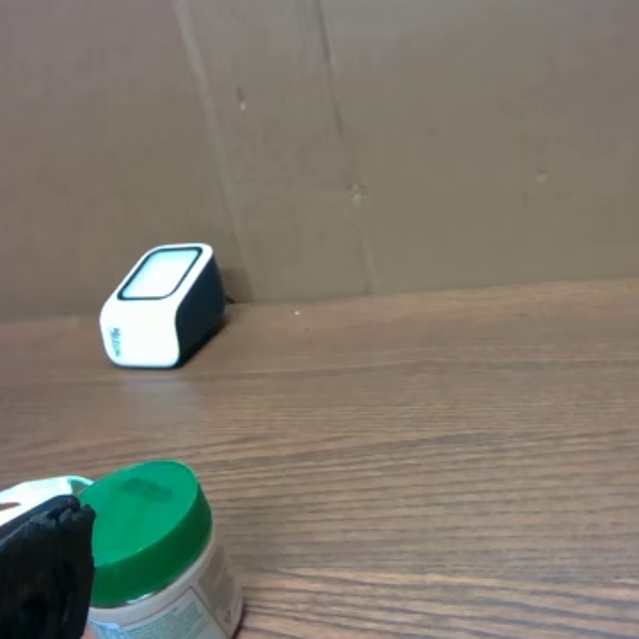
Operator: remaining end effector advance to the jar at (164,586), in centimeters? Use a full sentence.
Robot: Looking down the gripper's axis, the fingertips are behind the jar at (164,586) by 10.2 cm.
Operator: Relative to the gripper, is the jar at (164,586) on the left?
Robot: yep
